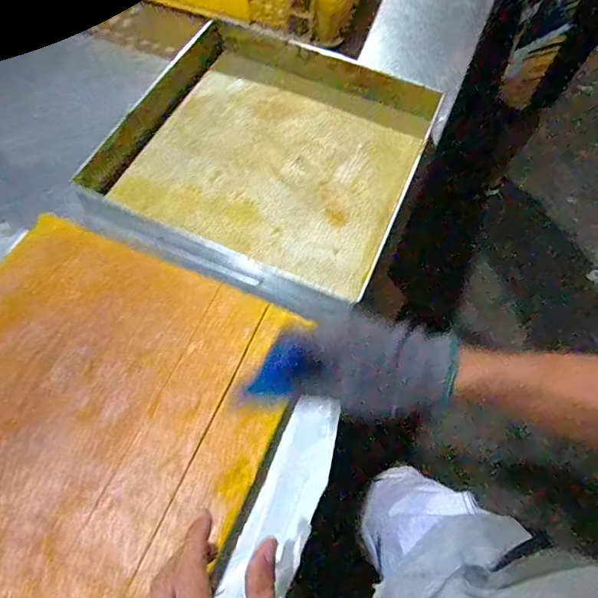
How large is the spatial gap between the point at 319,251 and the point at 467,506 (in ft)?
1.324

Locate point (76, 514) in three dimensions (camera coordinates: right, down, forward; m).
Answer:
(-0.242, 0.234, 0.475)

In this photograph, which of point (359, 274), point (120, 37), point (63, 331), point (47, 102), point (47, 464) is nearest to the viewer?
point (47, 464)

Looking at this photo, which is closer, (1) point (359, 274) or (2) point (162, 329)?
(2) point (162, 329)

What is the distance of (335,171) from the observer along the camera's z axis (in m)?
0.736

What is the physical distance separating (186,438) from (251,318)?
0.167 metres

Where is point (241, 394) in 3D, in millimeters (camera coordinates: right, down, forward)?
(-71, 118, 541)

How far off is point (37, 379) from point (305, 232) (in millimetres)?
418

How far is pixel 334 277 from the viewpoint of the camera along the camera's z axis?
25.65 inches

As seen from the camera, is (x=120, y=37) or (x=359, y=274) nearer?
(x=359, y=274)

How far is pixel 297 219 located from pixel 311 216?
0.025 meters

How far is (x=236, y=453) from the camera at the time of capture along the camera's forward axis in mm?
510

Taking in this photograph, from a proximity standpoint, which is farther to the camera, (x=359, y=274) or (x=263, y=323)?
(x=359, y=274)

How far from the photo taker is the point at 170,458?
1.650 ft

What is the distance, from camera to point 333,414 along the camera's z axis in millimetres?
548

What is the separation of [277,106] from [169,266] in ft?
1.267

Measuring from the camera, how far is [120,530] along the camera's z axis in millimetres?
471

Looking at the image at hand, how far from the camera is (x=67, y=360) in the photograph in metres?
0.553

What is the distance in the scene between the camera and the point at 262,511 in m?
0.506

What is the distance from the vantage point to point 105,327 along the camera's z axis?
573 millimetres

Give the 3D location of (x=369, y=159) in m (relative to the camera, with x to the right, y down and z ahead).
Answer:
(0.121, -0.239, 0.751)

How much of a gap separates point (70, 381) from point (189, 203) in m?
0.316

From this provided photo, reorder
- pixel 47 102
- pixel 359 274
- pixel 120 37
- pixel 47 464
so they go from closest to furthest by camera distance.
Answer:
pixel 47 464, pixel 359 274, pixel 47 102, pixel 120 37
